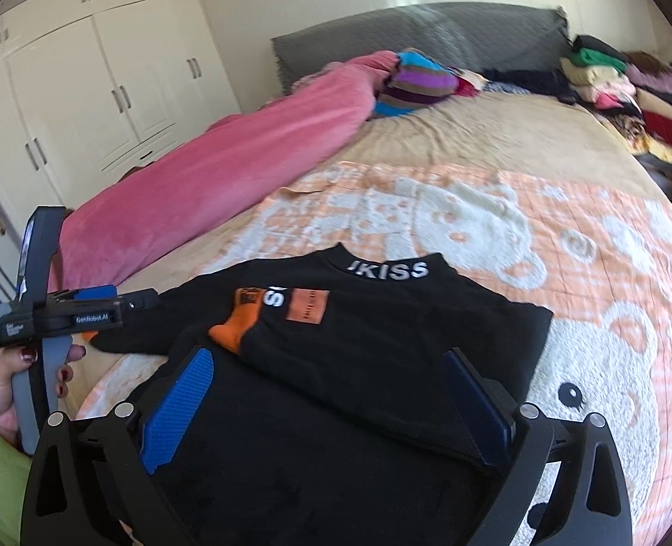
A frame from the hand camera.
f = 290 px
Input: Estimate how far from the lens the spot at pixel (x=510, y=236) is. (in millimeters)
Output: Approximately 344 millimeters.
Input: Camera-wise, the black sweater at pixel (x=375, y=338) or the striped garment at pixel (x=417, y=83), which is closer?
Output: The black sweater.
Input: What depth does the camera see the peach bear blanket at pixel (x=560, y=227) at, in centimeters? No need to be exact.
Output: Approximately 33 centimeters.
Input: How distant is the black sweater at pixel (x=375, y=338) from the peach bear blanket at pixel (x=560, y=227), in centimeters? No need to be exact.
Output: Approximately 34 centimeters.
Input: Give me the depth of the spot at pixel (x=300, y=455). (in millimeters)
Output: Approximately 202 millimeters.
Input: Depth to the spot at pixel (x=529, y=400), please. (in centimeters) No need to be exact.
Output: Approximately 19 centimeters.
